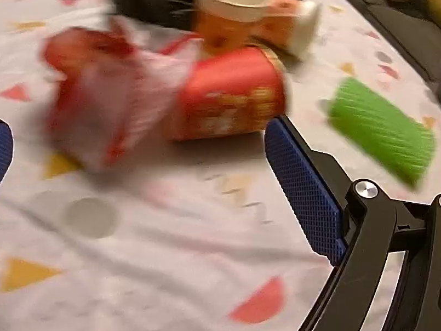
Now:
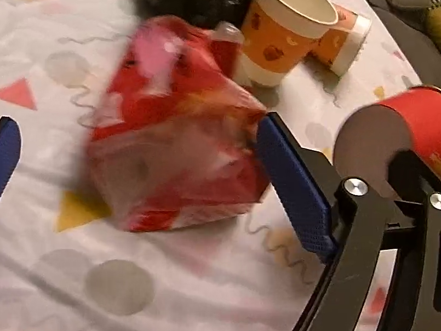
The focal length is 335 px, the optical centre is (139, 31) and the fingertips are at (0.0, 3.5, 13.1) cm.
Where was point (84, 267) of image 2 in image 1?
[63, 203]
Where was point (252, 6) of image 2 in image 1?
[196, 8]
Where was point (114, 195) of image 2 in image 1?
[86, 153]
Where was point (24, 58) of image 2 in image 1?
[21, 70]
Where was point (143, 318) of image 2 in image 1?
[110, 242]
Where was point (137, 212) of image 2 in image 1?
[104, 164]
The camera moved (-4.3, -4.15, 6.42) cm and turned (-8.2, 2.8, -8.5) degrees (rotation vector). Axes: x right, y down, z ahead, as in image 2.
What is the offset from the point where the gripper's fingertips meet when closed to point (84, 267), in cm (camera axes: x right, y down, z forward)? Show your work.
In image 1: (63, 203)
Lens distortion: too large to triangulate
Estimated depth ≈ 12.8 cm
Right of the camera ≈ -2.6 cm
Down from the camera ≈ 11.2 cm
Offset = (right, down, depth) − fingertips = (-2.6, 11.2, 12.8) − (0.0, 3.5, 13.1) = (-2.6, 7.7, -0.3) cm
Would closing now pinch that exact spot? no
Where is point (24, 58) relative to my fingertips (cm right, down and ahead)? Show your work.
In image 1: (21, 70)
Lens distortion: small
Corrected for the turn = (21, 70) rotated by (8.2, -2.8, 8.5) degrees = (2, 3)
Shift in y = 3 − 58 = -55 px
Pixels from centre = 3 − 31 = -28 px
Depth = (focal length × move down − pixels from centre × move ahead) / shift = (335 × (-4.15) − (-28) × 6.42) / (-55) = (-1390.25 − (-179.76)) / (-55) = -1210.49 / (-55) = 22.0 cm
Right of the camera ≈ -7.9 cm
Down from the camera ≈ 1.9 cm
Offset = (right, down, depth) − fingertips = (-7.9, 1.9, 22.0) − (0.0, 3.5, 13.1) = (-7.9, -1.6, 8.9) cm
Would closing now pinch that exact spot? no
